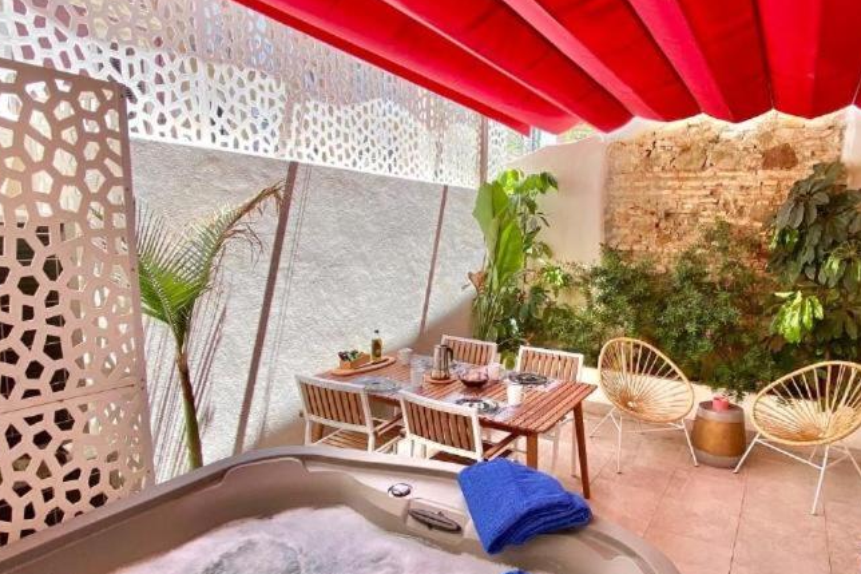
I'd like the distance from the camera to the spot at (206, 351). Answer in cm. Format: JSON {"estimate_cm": 311.1}
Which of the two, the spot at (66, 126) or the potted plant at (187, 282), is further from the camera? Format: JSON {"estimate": "potted plant at (187, 282)"}
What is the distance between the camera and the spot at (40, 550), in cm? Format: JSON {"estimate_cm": 205.9}
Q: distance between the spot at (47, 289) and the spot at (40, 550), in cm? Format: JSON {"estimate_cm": 82.8}
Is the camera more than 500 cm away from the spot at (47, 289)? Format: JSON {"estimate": false}
